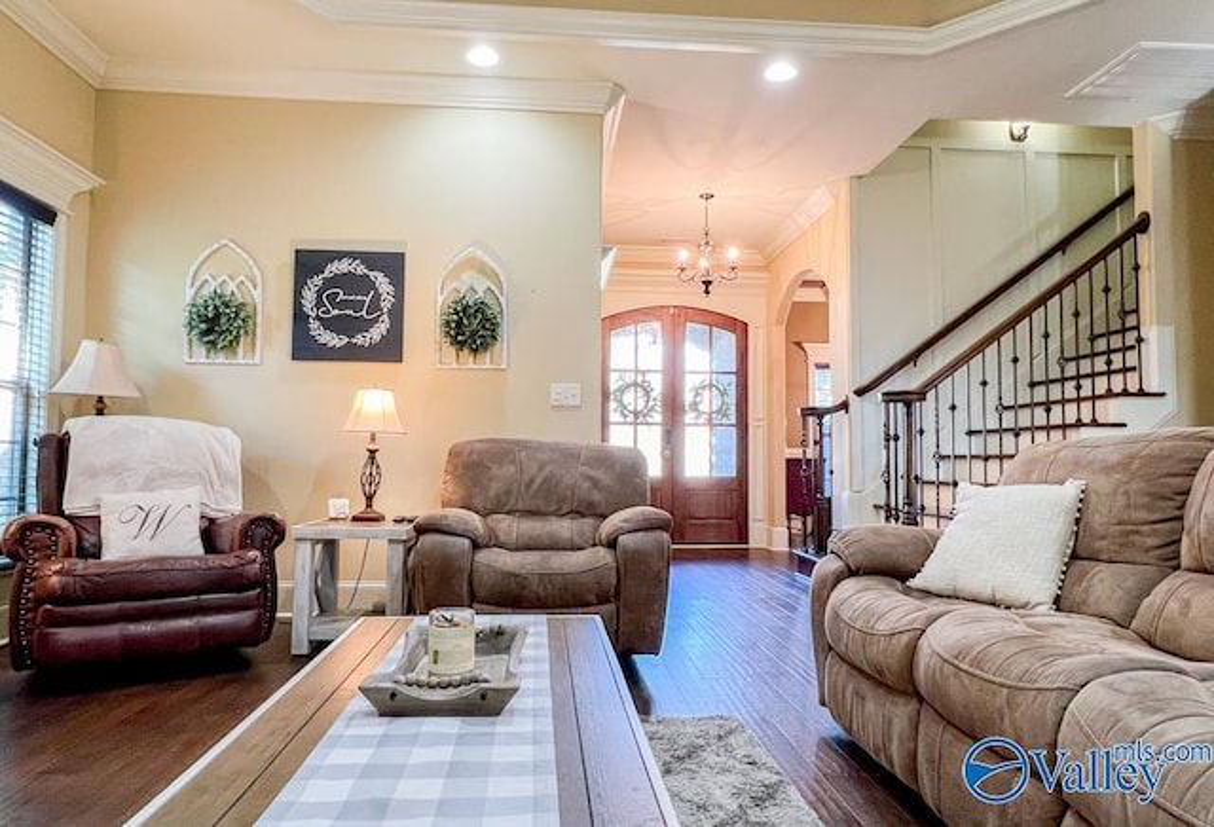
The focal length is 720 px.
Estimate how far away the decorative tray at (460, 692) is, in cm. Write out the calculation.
Edge pixels: (361, 683), (517, 692)
Real size ≈ 28.8 cm
Apparent size = √((517 - 361)² + (692 - 683)²) = 156 px
Depth = focal length × real size / apparent size = 720 × 28.8 / 156 = 132.9 cm
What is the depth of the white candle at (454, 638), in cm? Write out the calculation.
Edge pixels: (451, 608), (451, 676)
Real size ≈ 13.3 cm
Apparent size = 676 - 608 = 68 px
Depth = focal length × real size / apparent size = 720 × 13.3 / 68 = 140.8 cm
